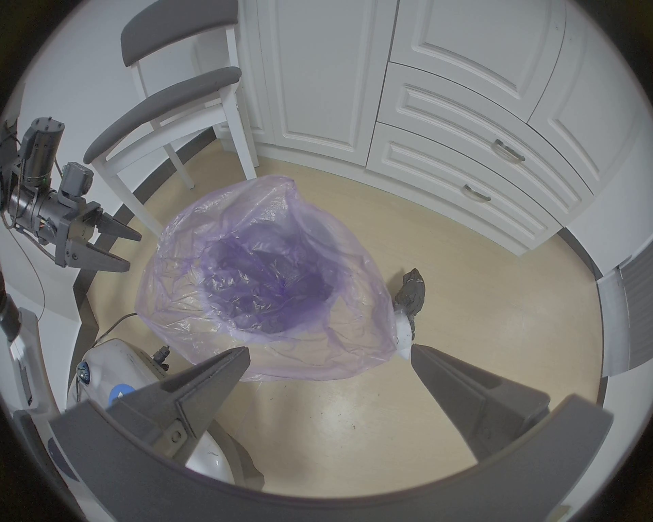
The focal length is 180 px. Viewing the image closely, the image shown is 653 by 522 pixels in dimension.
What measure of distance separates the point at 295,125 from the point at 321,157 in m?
0.165

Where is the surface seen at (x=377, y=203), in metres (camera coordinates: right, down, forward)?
(0.193, -0.218, 0.637)

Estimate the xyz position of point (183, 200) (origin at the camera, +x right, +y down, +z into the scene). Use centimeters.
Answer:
(-64.3, -27.5, 63.3)

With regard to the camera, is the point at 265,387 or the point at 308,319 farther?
the point at 265,387

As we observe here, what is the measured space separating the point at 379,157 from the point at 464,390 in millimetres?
657

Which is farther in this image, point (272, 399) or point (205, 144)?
point (205, 144)

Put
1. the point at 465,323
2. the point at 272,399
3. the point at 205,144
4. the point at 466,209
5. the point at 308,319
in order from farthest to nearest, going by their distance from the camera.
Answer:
the point at 205,144
the point at 466,209
the point at 465,323
the point at 272,399
the point at 308,319

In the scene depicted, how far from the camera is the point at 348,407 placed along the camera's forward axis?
0.346 metres

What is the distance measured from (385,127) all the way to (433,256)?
440mm

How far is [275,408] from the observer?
33.8 centimetres

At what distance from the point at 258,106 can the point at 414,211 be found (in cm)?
73.5

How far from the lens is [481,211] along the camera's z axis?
1.650 ft

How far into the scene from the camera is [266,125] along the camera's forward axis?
0.587 metres

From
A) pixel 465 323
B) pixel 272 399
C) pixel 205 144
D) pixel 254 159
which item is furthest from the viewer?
pixel 205 144

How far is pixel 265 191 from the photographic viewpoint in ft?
0.730

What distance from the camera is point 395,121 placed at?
0.414 metres

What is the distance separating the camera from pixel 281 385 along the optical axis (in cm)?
36.5

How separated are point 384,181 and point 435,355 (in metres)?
0.687

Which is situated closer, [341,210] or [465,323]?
[465,323]

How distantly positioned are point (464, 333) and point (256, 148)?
1.108 metres

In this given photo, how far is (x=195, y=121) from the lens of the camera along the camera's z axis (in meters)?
0.231

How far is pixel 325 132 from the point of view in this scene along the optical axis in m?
0.542

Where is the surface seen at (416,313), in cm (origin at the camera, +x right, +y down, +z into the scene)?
(21.8, 12.5, 39.2)
